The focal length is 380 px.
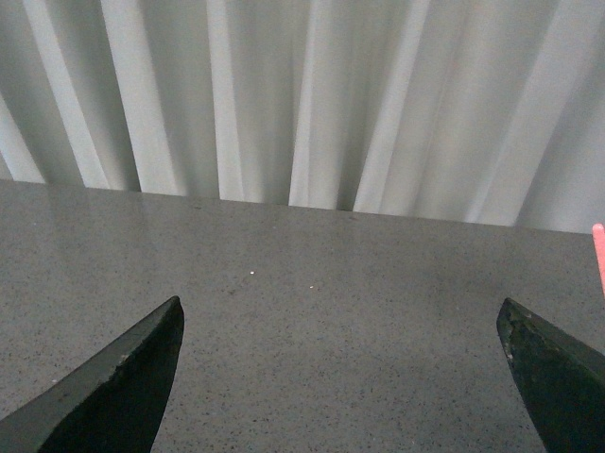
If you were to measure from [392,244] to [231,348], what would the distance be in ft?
1.026

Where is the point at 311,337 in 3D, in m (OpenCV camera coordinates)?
(0.011, 0.122, 0.436)

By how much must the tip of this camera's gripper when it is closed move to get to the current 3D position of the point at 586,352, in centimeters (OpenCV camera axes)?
(5.0, 0.3, -2.5)

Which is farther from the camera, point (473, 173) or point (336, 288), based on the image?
point (473, 173)

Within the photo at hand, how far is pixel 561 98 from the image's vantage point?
52.4cm

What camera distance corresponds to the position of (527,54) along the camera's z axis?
19.87 inches

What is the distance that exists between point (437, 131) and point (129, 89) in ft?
1.617

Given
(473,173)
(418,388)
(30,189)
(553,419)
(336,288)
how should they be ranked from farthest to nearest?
(30,189) → (473,173) → (336,288) → (418,388) → (553,419)

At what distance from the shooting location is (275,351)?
0.417 m

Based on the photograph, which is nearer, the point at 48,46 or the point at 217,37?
the point at 217,37

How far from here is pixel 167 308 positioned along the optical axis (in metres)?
0.091

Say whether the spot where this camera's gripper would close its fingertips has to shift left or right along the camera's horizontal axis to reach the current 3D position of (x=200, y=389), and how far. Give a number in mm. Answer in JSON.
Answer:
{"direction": "left", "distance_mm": 110}

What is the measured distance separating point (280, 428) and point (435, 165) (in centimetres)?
47.6

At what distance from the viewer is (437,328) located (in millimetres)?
451

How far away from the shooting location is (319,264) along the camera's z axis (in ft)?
1.823

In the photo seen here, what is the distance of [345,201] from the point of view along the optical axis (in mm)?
705

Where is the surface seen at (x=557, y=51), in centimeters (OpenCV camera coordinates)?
(33.4, -23.7, 48.9)

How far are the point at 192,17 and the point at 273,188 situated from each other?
305mm

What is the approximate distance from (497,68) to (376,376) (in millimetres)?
448

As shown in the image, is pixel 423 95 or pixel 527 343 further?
pixel 423 95

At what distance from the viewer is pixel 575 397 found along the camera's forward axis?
75 mm

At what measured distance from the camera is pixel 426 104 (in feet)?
1.845

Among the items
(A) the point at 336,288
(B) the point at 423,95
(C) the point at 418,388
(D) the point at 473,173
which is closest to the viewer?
(C) the point at 418,388

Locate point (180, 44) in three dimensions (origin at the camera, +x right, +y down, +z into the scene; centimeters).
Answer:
(-18.6, -28.7, 57.2)

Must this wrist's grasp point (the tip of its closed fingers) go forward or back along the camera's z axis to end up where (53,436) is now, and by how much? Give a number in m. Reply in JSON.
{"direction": "back", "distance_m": 0.045}

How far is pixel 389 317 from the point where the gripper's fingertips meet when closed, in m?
0.387

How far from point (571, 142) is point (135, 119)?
69.6 cm
